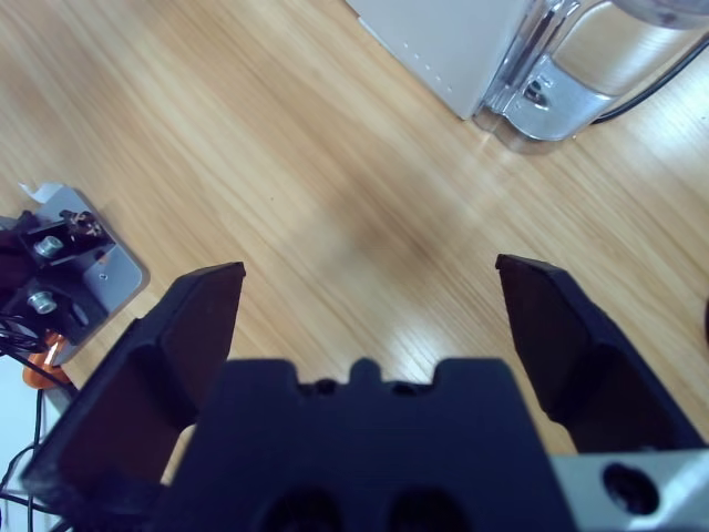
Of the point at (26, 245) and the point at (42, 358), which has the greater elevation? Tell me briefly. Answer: Of the point at (26, 245) and the point at (42, 358), the point at (26, 245) is higher.
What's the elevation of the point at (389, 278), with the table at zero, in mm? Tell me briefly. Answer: Relative to the table, the height of the point at (389, 278) is 0 mm.
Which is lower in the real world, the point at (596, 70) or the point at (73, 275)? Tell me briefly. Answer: Of the point at (596, 70) and the point at (73, 275), the point at (73, 275) is lower.
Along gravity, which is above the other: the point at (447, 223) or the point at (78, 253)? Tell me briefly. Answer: Of the point at (447, 223) and the point at (78, 253), the point at (78, 253) is higher.
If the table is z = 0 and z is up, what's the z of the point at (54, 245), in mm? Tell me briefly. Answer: Measured up from the table, the point at (54, 245) is at 36 mm.
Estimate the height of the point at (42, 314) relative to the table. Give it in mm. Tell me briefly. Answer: Measured up from the table, the point at (42, 314) is at 35 mm.
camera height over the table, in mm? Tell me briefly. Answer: The camera is 260 mm above the table.
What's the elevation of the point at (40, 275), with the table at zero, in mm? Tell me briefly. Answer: The point at (40, 275) is 42 mm above the table.
